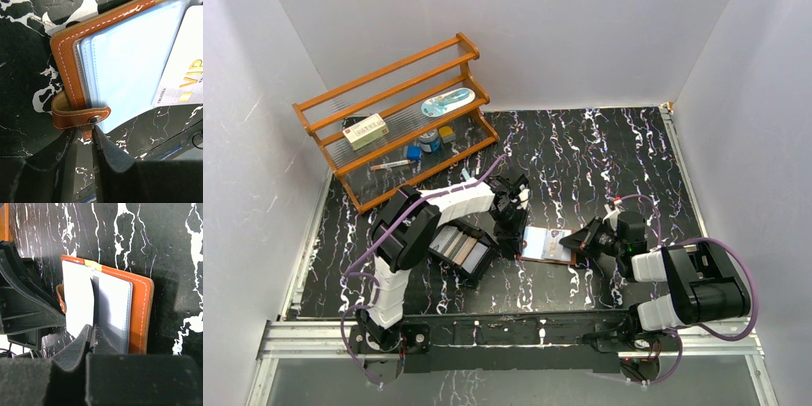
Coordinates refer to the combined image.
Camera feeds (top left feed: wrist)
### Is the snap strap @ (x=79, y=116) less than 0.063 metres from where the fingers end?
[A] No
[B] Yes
B

